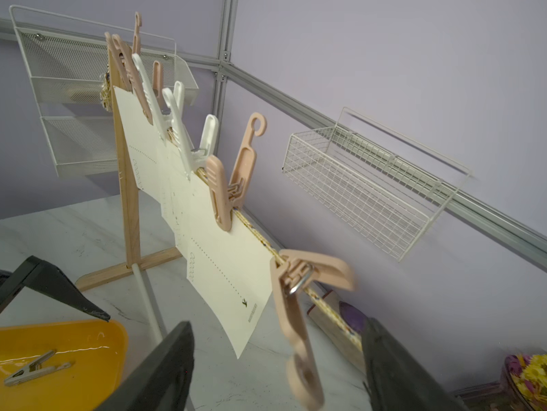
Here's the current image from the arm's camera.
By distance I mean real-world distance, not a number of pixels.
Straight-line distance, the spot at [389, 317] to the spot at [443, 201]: 31.2 centimeters.
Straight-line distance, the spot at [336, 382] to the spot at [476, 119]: 53.3 centimeters.
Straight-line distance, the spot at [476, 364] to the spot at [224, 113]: 93.6 centimeters.
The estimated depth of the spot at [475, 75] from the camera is 35.7 centimeters.
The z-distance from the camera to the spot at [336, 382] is 49.6 centimeters.
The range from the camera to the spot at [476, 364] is 46.0 centimeters.
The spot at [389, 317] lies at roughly 57.3 centimeters from the camera.
